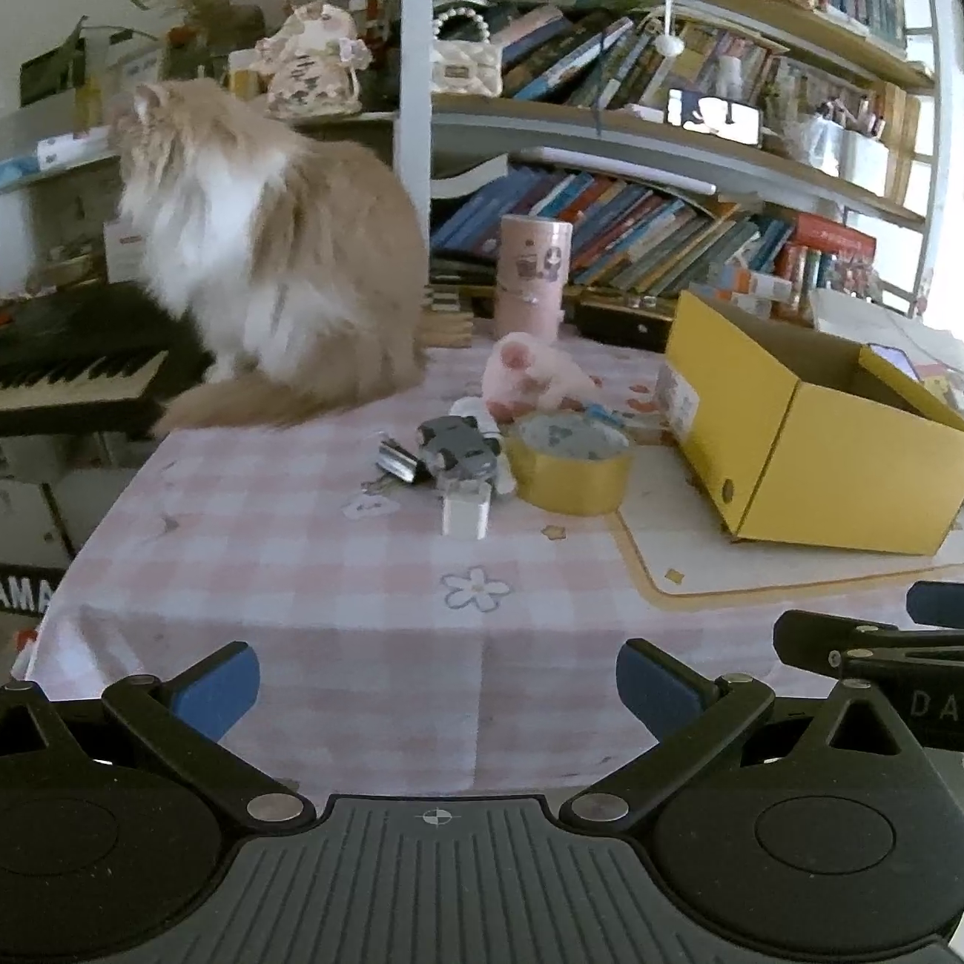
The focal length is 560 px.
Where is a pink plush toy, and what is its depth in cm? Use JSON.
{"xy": [526, 373], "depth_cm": 44.1}
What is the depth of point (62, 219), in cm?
86.6
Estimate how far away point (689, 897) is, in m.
0.042
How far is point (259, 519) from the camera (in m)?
0.361
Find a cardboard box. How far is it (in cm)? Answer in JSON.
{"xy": [806, 437], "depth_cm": 29.1}
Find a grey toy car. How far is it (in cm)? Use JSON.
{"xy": [456, 450], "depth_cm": 36.2}
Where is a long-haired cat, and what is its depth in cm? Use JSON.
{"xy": [291, 245], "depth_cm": 42.7}
